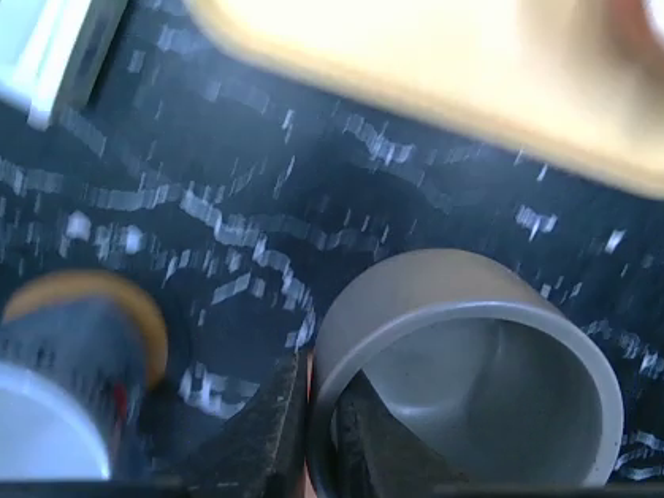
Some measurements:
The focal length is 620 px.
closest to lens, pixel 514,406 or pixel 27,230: pixel 514,406
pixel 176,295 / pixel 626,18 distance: 190 millimeters
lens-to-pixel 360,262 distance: 256 millimeters
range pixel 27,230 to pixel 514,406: 200 millimeters
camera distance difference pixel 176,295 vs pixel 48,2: 67 millimeters
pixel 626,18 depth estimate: 190 millimeters
